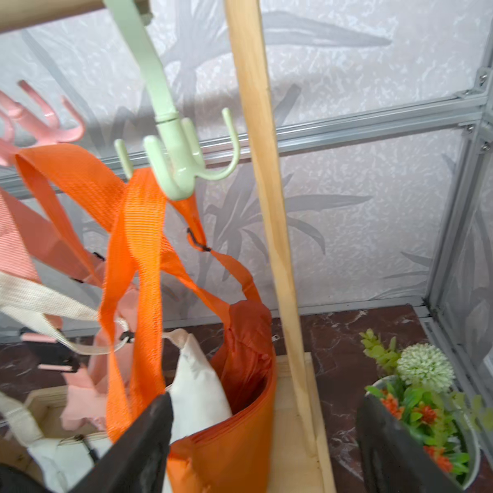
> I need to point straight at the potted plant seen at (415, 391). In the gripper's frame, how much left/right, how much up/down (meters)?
Move the gripper 0.17 m to the right and 0.19 m down.
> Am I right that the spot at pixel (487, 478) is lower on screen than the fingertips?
Yes.
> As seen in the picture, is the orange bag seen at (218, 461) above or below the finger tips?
In the picture, the orange bag seen at (218, 461) is below the finger tips.
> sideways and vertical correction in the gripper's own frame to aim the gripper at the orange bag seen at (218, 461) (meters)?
The sideways and vertical offset from the gripper's axis to the orange bag seen at (218, 461) is 0.04 m to the left and 0.20 m down.
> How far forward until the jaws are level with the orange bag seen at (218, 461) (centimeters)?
9 cm in the pointing direction.
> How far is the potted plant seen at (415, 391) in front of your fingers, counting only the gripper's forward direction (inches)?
Approx. 6 in.
